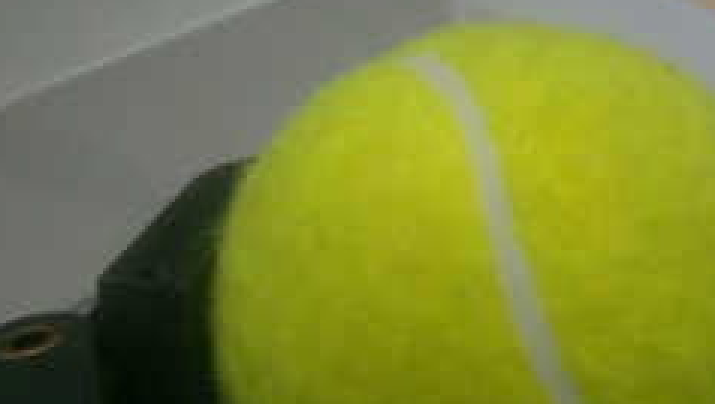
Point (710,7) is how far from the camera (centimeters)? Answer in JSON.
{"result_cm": 39.1}
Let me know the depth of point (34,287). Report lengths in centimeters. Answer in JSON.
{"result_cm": 24.4}
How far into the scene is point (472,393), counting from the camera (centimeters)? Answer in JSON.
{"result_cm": 4.7}
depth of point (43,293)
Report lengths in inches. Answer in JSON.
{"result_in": 9.7}
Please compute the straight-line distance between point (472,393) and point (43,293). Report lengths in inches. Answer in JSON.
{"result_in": 9.2}
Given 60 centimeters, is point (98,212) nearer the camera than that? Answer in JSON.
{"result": true}
